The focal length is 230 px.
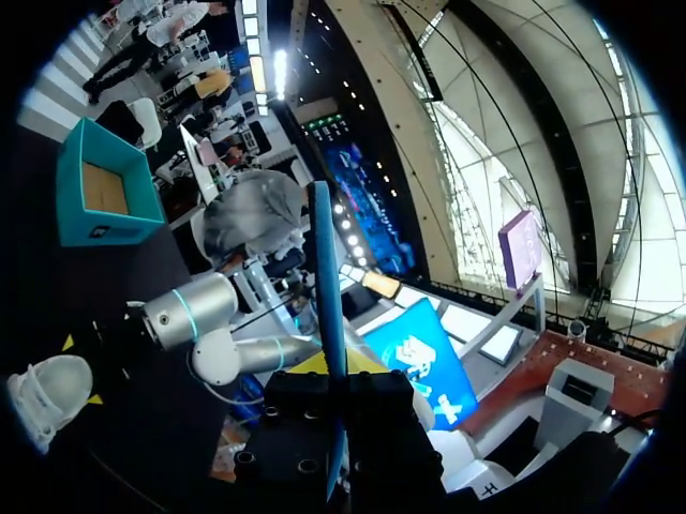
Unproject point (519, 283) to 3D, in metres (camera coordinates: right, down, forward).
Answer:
(1.693, 0.197, 1.656)

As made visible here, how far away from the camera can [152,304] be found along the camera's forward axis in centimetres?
28.5

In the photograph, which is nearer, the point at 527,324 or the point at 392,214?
the point at 527,324

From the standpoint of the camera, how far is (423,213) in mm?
5576

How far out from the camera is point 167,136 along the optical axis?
117.4 centimetres

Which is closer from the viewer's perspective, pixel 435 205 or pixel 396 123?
pixel 396 123

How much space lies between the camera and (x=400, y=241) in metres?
6.30

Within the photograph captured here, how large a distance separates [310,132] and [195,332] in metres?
6.40

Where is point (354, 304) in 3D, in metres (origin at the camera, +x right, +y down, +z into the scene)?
(0.353, 1.104, 5.861)

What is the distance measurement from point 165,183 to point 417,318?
107.04 inches

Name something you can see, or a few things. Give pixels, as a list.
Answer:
- insole (327, 268)

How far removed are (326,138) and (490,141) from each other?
4219 millimetres

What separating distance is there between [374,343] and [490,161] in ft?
15.40

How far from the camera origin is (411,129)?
4820 millimetres

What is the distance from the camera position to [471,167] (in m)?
4.34

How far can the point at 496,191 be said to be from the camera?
3937mm

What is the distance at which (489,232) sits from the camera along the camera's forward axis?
4.62 metres

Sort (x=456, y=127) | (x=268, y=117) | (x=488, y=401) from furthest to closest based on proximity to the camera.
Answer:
(x=268, y=117) > (x=456, y=127) > (x=488, y=401)
